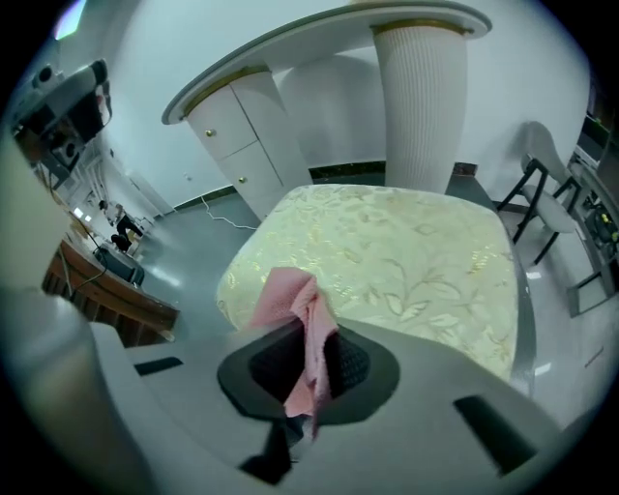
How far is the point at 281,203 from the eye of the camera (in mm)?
233

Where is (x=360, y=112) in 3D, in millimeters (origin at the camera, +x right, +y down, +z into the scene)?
(280, -727, 630)

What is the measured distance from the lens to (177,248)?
1310 mm

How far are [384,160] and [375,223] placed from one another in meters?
0.952

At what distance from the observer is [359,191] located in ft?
0.620

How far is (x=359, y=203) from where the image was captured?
17.5cm

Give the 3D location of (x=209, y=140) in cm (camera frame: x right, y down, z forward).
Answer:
(-37.6, -38.0, 41.2)

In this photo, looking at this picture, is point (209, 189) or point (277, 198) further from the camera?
point (209, 189)

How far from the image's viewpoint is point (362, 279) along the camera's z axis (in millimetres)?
121

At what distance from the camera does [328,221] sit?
0.566ft

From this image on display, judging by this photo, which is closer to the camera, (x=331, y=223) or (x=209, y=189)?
(x=331, y=223)

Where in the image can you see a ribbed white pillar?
[418, 98]

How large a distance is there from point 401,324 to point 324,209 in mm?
152

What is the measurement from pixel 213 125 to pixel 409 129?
65.3cm

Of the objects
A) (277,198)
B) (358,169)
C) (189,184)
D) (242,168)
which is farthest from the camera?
(189,184)

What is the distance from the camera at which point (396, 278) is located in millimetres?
111

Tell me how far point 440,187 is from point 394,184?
0.192m

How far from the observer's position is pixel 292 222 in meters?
0.193

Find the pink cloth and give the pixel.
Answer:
(314,338)
